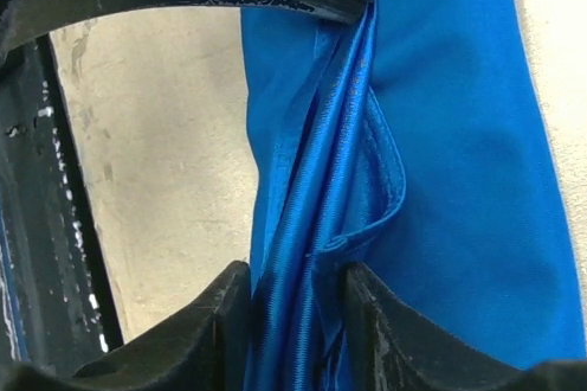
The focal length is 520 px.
the cloth at <408, 183> left-right relation to gripper: right
fingertip plane to the cloth at <408, 183> (centimeters): 2.7
